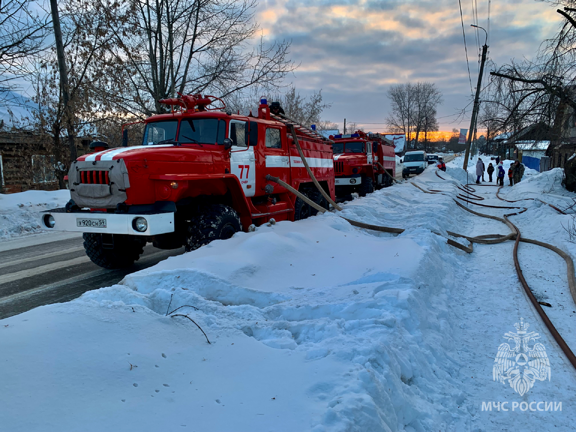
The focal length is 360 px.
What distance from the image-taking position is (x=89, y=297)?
3395 mm

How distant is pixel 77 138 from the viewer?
14070 mm

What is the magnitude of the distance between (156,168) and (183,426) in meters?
3.75

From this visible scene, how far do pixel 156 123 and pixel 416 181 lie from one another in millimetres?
16855

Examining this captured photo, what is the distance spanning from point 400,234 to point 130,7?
38.9 ft

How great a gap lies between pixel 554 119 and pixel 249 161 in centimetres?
1169

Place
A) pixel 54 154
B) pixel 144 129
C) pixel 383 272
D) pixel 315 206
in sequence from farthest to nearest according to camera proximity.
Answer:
pixel 54 154, pixel 315 206, pixel 144 129, pixel 383 272

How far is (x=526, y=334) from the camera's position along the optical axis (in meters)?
3.88

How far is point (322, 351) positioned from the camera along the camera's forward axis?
2699 mm

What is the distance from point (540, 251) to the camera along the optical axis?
7.21 m

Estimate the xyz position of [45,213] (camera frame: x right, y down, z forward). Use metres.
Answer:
(-3.62, -0.04, 5.38)

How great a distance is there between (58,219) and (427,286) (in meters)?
5.17

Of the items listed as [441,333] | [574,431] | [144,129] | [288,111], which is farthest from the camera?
[288,111]

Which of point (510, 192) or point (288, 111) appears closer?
point (510, 192)

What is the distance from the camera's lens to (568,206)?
11.2 m

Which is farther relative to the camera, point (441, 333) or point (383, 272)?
point (383, 272)

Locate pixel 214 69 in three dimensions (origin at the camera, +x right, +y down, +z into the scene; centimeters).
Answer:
(-284, -563, 1385)

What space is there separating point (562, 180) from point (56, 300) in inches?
771

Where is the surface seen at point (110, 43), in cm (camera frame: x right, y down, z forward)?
(-619, -599, 1250)

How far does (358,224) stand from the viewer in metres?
7.79

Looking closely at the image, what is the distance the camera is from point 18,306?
442cm

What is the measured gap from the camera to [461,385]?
298 centimetres

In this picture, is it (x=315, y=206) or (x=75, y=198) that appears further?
(x=315, y=206)
